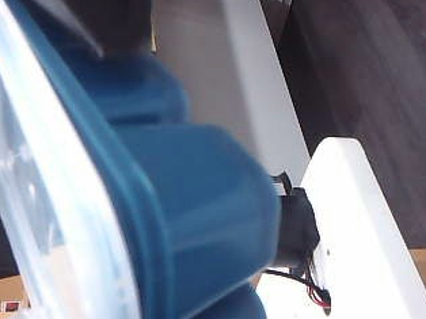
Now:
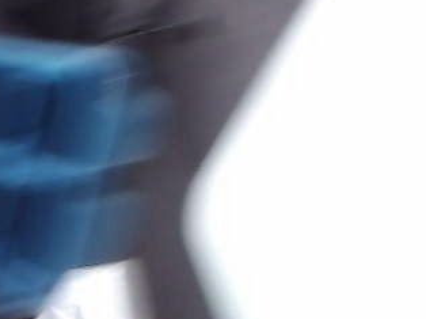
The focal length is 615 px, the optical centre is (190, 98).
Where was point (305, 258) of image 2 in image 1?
out of view
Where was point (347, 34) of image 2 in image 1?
out of view
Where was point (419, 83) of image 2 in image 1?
out of view
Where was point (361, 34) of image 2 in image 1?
out of view
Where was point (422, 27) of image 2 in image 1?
out of view
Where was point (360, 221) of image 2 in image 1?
out of view
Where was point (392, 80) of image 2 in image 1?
out of view
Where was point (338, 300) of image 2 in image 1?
out of view
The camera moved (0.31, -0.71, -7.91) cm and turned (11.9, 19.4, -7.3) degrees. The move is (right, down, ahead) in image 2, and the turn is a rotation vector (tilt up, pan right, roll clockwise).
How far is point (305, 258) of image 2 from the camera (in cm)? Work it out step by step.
Match in image 1: out of view, so can't triangulate
Depth ≈ 44.8 cm
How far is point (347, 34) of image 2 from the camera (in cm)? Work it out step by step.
Match in image 1: out of view, so can't triangulate
Depth ≈ 47.3 cm
